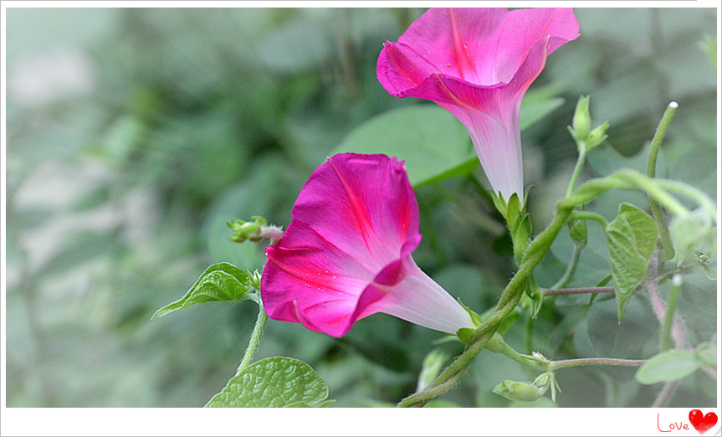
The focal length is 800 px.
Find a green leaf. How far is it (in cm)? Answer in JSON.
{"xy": [432, 138], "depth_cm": 34.6}
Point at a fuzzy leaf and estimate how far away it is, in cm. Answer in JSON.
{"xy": [629, 250], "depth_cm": 19.3}
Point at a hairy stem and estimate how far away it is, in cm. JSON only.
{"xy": [535, 258], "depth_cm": 21.5}
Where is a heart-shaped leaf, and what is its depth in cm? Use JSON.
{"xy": [274, 385], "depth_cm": 22.7}
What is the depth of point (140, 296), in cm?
50.0
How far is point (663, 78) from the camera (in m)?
0.363
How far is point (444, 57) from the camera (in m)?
0.235
